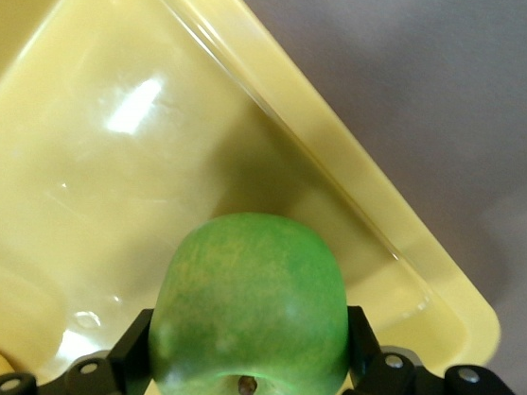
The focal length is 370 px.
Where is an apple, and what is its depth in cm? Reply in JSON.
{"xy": [248, 333], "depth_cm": 11.1}
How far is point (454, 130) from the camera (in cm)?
14.8
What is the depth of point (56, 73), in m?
0.141
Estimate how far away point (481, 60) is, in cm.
13.4
